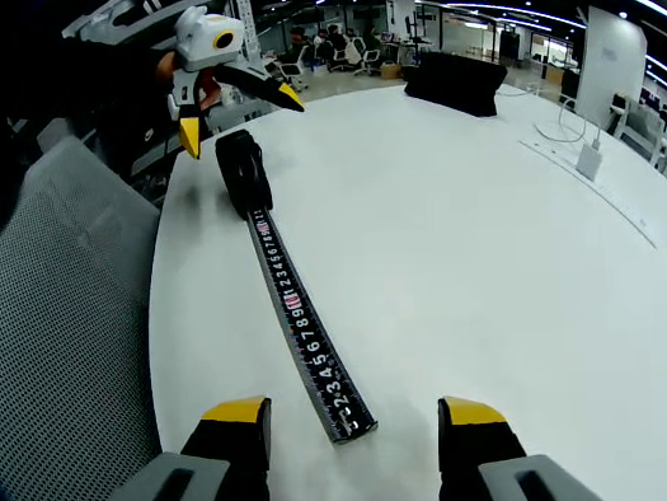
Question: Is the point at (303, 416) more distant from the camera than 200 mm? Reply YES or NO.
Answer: NO

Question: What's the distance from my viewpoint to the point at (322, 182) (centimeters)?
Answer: 31.7 cm

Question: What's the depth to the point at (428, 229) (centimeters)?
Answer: 23.7 cm

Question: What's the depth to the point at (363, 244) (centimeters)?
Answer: 23.5 cm

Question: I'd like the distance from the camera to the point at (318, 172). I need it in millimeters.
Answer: 338 mm

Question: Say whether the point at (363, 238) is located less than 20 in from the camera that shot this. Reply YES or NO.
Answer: YES

